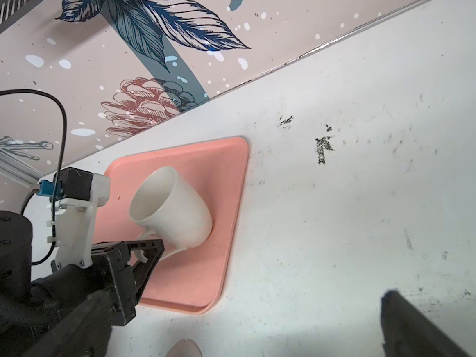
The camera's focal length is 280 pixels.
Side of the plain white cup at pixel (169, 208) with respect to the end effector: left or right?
Confirmed: left.

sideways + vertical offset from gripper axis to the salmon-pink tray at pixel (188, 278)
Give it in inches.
It's 3.2 in to the left and 9.9 in down in the gripper's frame.

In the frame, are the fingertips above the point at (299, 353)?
Yes.

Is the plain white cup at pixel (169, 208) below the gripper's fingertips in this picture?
No.

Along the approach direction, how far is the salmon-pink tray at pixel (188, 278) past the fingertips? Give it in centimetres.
21.6 cm in the pointing direction.

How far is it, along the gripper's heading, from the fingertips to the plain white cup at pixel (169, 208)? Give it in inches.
8.5 in or so.

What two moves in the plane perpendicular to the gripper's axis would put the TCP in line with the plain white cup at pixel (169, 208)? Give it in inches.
The in-plane displacement from the gripper axis to the plain white cup at pixel (169, 208) amounts to 3.6 in to the left and 5.2 in down.

